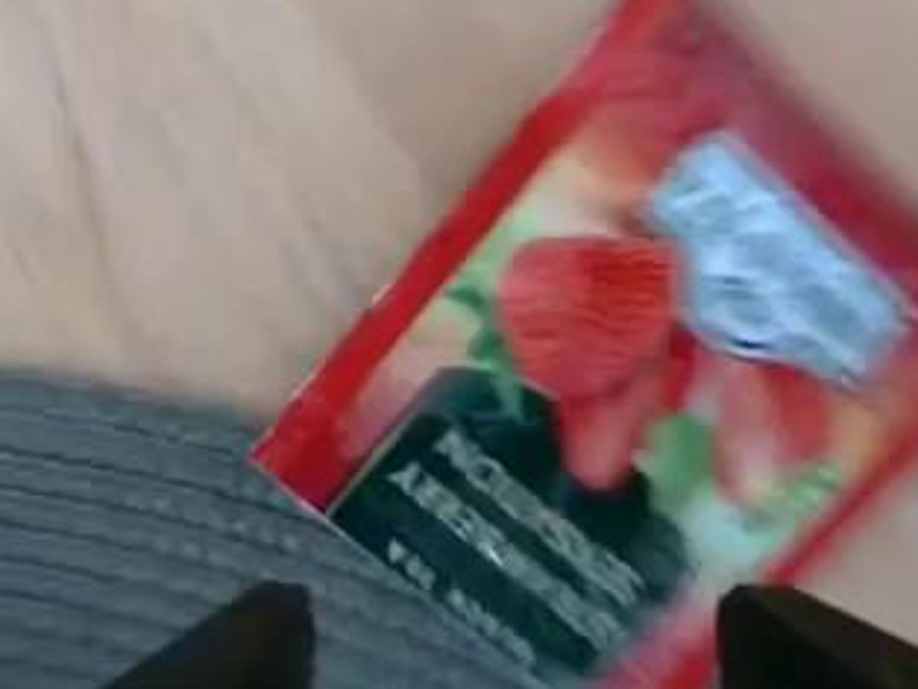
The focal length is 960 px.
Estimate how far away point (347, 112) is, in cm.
10.5
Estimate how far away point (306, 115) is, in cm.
10.5
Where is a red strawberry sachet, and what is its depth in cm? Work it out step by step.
Position in the image: (684, 338)
Endpoints: (429, 594), (848, 151)
Apparent span = √((848 - 429)² + (594 - 151)²) = 610 px
Actual span ≈ 7.0 cm
Depth = focal length · actual span / apparent span = 960 · 7.0 / 610 = 11.0 cm
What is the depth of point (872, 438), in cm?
11.2
